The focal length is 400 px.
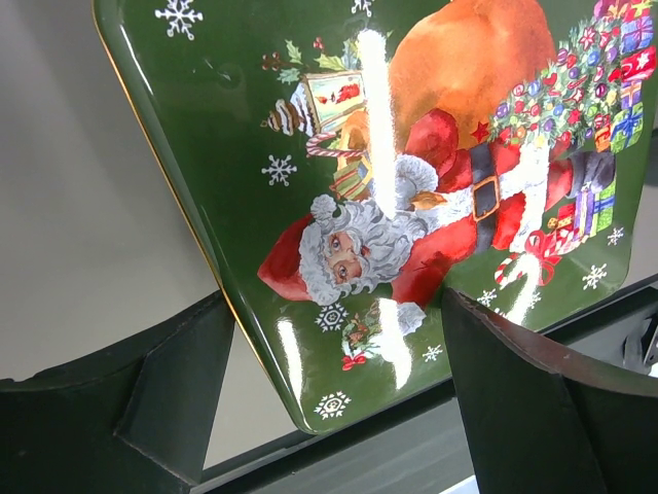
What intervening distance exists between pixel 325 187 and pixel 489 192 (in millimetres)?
57

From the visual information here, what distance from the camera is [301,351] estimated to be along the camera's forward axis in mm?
133

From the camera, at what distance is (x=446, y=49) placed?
0.345ft

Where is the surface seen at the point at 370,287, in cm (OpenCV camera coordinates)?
(1.2, 1.3, 13.0)

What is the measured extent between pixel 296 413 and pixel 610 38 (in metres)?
0.160

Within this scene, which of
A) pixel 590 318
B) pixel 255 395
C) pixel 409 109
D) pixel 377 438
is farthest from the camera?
pixel 590 318

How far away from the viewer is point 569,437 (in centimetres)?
6.7

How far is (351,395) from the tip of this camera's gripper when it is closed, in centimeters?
3.7

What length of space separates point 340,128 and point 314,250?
0.116 ft

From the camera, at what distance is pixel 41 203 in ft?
0.463

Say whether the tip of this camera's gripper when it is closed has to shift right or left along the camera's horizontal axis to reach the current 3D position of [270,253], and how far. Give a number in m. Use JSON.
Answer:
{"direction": "left", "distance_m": 0.019}

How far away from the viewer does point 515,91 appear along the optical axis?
11.8cm

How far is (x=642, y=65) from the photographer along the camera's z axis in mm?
130

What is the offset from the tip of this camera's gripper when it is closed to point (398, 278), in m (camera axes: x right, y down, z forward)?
(0.020, -0.009, -0.017)

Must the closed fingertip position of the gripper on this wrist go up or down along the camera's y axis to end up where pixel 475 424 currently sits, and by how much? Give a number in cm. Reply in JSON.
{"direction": "down", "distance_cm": 3.1}

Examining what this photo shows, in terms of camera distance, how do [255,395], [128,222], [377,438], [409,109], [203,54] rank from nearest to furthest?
1. [203,54]
2. [409,109]
3. [128,222]
4. [255,395]
5. [377,438]

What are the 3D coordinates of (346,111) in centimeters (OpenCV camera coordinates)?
(0.3, -3.5, 10.2)

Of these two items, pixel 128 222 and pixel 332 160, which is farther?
pixel 128 222

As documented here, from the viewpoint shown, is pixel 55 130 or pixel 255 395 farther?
pixel 255 395

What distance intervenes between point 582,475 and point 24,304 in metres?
0.185

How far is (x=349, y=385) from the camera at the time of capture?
0.485ft

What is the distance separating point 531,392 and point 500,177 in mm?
72

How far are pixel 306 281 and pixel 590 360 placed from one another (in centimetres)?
7.4

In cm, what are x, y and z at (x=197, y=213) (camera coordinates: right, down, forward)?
(-3.5, -0.9, 10.3)

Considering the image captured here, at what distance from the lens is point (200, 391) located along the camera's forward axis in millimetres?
113

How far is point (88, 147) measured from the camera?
139 mm

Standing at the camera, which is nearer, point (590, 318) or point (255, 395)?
point (255, 395)
